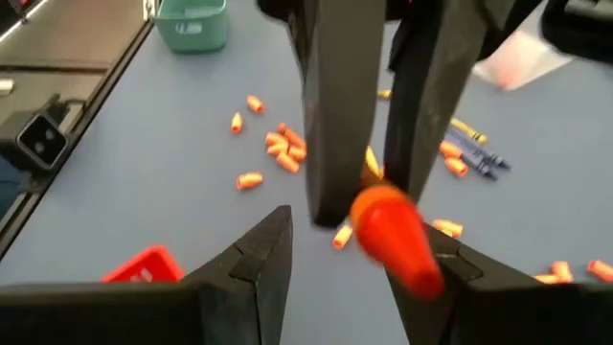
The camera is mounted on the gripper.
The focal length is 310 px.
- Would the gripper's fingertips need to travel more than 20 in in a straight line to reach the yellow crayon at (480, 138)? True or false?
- False
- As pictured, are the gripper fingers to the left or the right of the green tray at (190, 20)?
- Right
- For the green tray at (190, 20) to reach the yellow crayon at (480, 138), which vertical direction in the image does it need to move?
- Down
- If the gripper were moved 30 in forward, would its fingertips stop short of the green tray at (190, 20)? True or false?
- False
